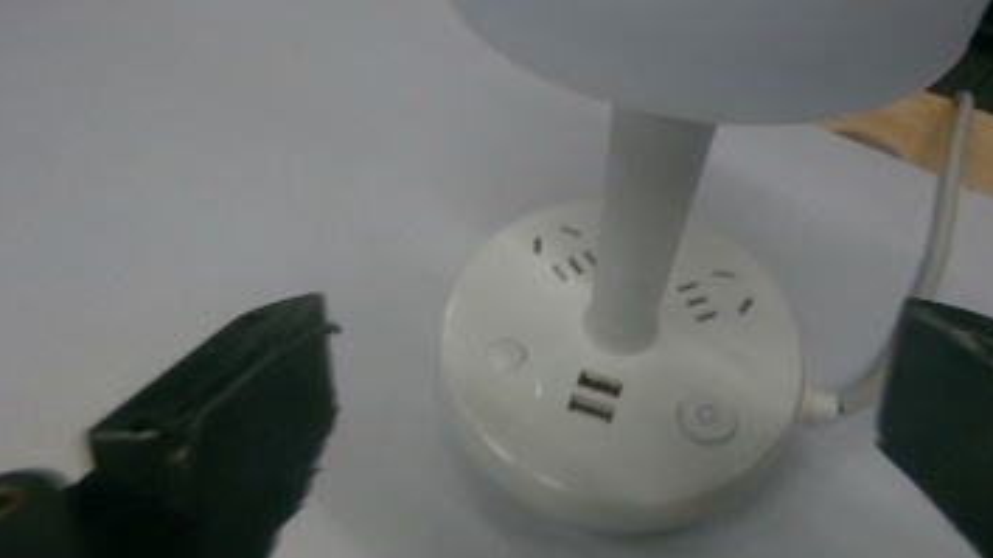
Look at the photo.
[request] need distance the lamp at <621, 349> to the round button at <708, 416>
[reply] It comes to 0.032 metres.
